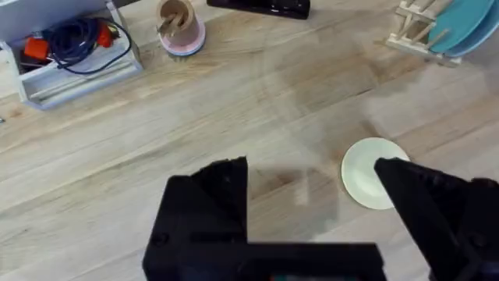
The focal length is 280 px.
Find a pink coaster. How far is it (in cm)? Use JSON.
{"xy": [182, 51], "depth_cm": 48.2}
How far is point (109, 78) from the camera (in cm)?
47.8
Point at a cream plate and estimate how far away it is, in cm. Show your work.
Location: (373, 148)
Edges: (361, 203), (382, 139)
Size in pixels = sqrt((382 - 361)^2 + (203 - 139)^2) = 67 px
Actual size ≈ 11.1 cm
Distance = focal length * actual size / size in pixels = 280 * 11.1 / 67 = 46.4 cm
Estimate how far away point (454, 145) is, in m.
0.471
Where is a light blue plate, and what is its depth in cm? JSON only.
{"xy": [465, 12], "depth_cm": 43.5}
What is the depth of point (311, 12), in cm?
51.7
